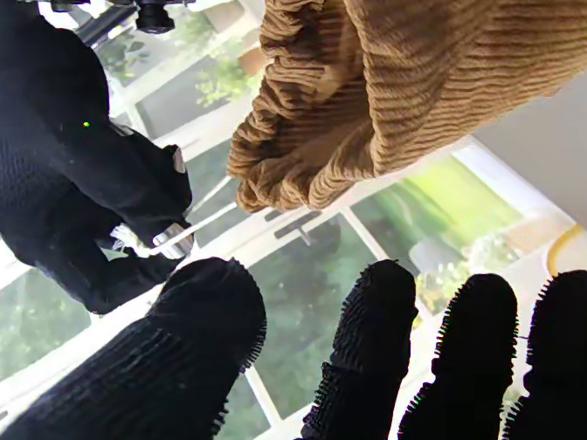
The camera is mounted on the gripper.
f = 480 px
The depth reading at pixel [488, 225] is 56.7 centimetres.
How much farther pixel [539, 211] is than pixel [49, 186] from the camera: 33.5 centimetres.
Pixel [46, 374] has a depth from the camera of 69.5 centimetres.
